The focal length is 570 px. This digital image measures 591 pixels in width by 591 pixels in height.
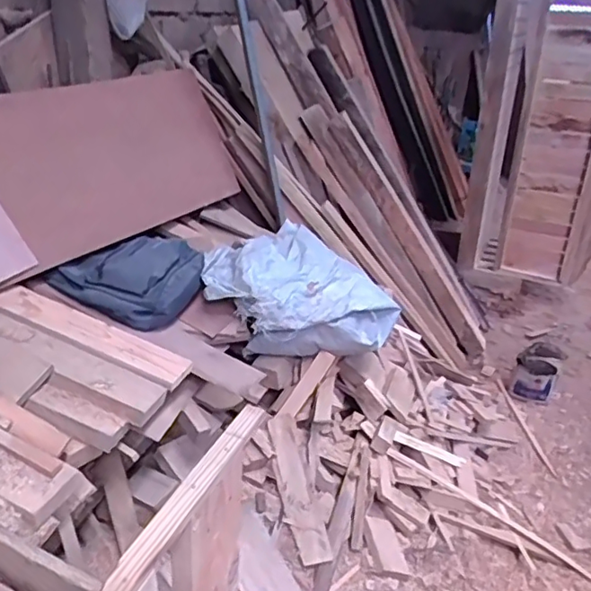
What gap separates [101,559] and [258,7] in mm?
1661

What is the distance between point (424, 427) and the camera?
1880mm

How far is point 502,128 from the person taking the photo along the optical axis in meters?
2.06

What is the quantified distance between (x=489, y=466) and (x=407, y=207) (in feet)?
3.44

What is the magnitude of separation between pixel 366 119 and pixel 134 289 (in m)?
1.27

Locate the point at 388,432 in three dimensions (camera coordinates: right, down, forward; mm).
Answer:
(284, 418, 1736)

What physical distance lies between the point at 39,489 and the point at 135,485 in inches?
17.99

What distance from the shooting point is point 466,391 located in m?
2.27

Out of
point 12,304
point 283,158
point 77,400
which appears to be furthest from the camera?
point 283,158

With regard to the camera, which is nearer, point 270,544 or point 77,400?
point 77,400

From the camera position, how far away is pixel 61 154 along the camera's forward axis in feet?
4.92

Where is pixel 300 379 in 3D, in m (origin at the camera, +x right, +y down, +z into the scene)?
(0.014, 0.245, 1.661)

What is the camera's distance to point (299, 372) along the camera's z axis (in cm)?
167.9

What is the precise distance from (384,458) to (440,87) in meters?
1.86

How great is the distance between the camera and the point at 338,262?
166.1cm

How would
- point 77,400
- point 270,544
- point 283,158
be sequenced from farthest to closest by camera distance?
point 283,158
point 270,544
point 77,400

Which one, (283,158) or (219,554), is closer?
(219,554)

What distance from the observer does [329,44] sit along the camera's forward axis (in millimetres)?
2046

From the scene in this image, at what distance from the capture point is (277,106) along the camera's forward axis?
2.01m

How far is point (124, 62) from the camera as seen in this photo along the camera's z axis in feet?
5.75

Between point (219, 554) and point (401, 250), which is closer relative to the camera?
point (219, 554)

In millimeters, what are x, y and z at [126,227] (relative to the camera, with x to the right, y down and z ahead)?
(-492, -197, 1653)

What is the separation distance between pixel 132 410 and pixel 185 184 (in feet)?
2.78
